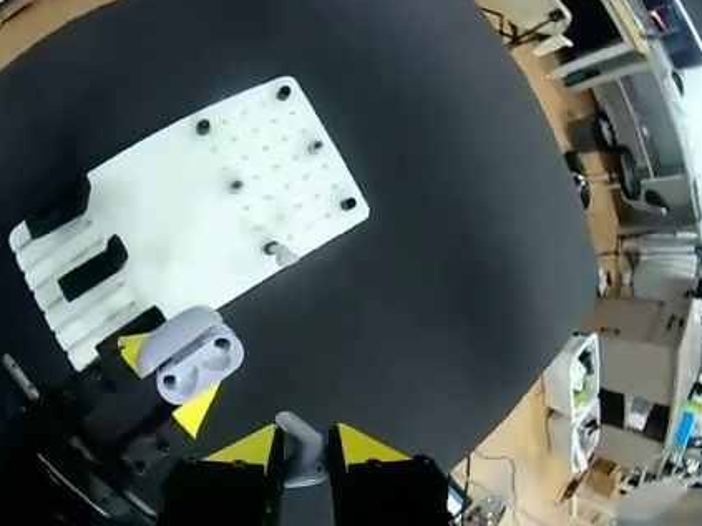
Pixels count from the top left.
Is the distance from the camera to pixel [261, 236] greater than the distance to pixel [618, 241]?
no
What distance is there between pixel [618, 241] and pixel [261, 236]?
262.6cm
Can you see whether pixel [224, 370] or pixel [616, 304] is farther from the camera?
pixel [616, 304]
From where this photo was taken, how far away is pixel [168, 390]?
14.8cm
Can you tell how far pixel [367, 329] is from the camera?
32.8cm
